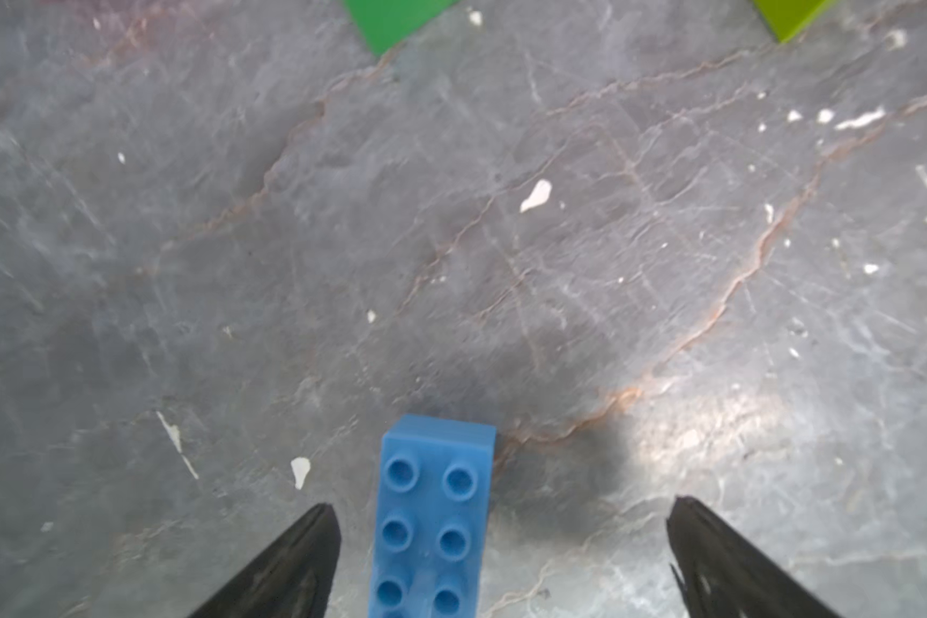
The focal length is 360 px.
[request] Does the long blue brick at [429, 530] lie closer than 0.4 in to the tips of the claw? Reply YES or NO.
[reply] NO
